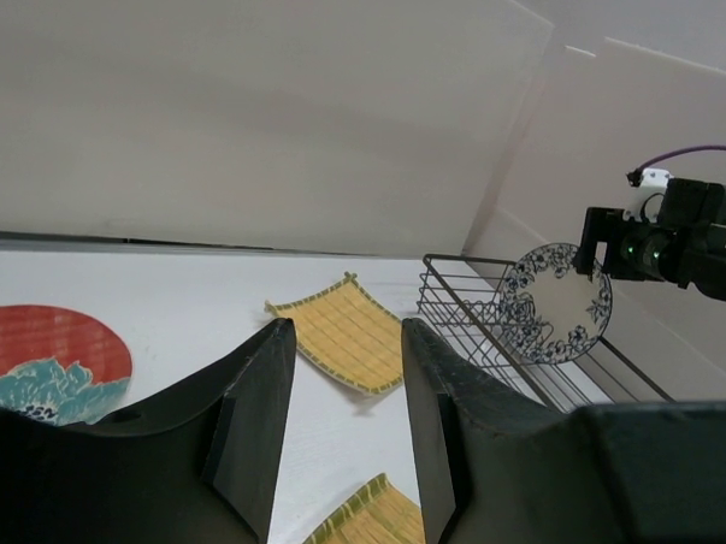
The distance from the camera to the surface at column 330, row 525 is 17 in.
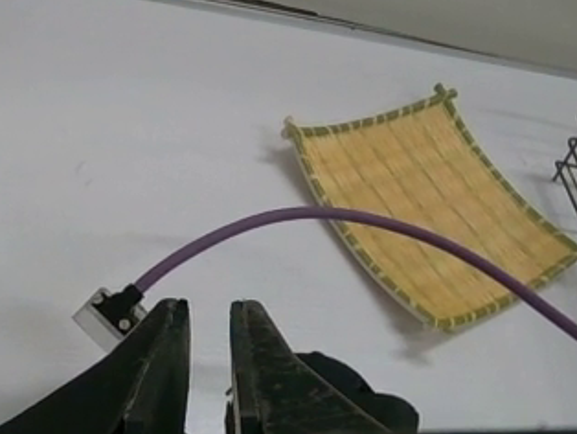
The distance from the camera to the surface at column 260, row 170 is 23 in.
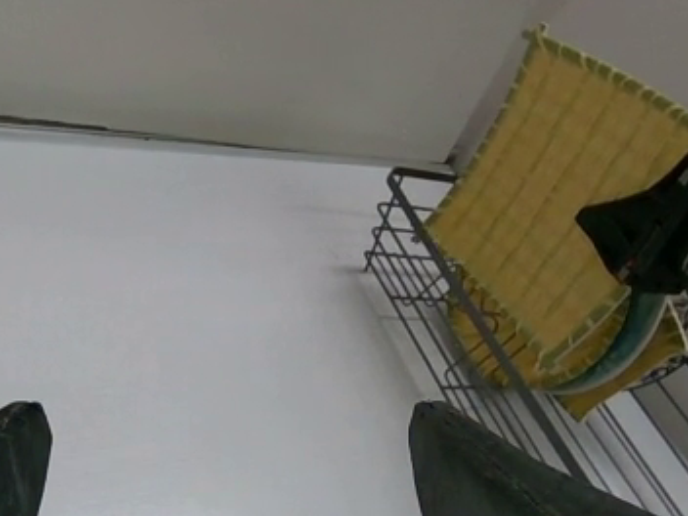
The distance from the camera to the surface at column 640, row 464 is 31 in.
